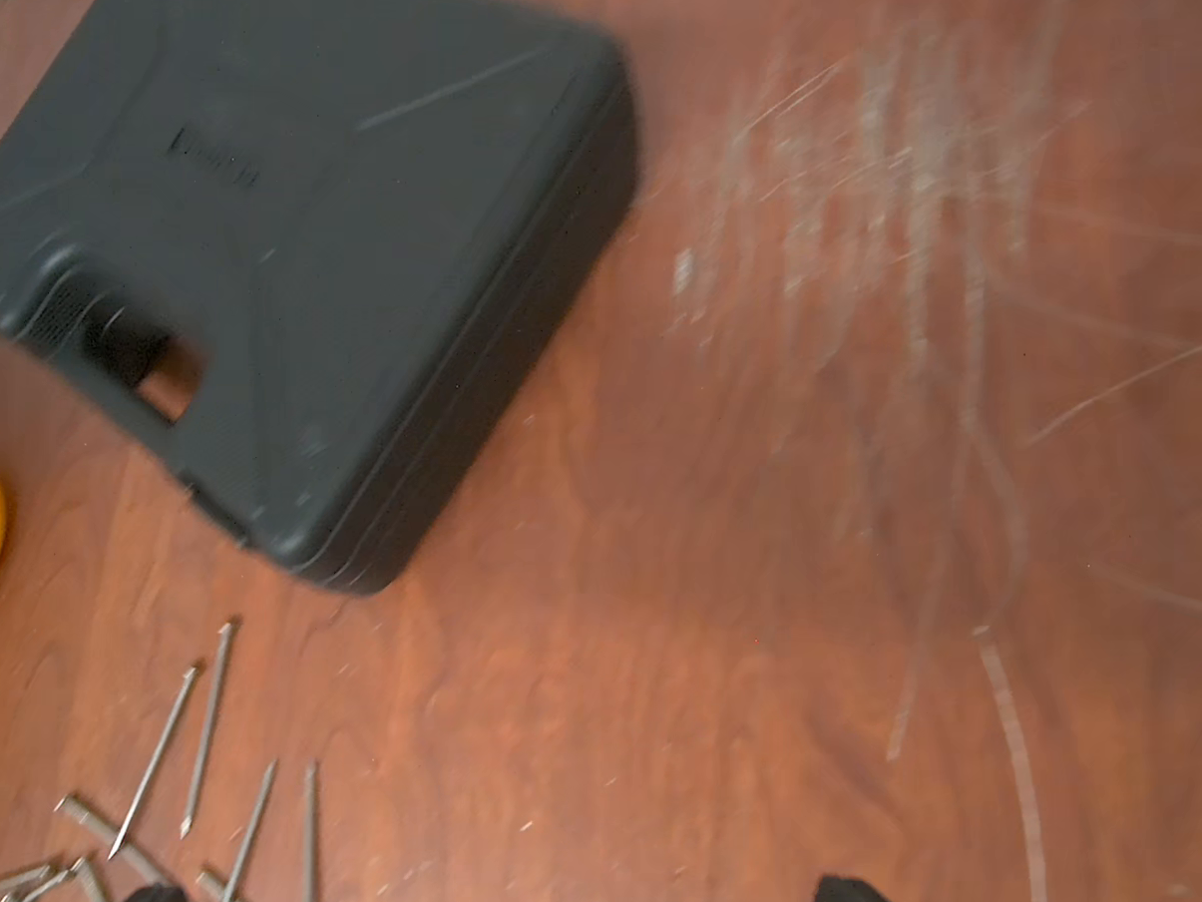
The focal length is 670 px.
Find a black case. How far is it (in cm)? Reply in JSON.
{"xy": [312, 165], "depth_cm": 22.1}
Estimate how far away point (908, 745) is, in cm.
19.7
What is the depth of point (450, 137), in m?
0.214
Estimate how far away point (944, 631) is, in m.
0.201
